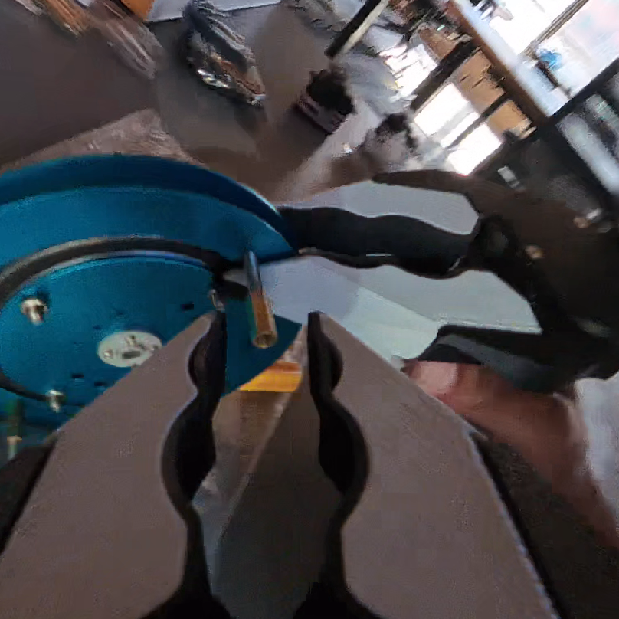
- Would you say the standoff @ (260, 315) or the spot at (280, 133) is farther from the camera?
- The spot at (280, 133)
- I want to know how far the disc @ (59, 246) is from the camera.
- 15.4 cm
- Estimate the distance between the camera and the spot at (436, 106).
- 485.8 cm
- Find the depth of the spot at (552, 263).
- 22.6 cm
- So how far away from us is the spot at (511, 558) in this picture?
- 7.4 cm
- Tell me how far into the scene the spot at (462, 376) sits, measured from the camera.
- 21.3 cm
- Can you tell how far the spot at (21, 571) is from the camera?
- 6.9 cm
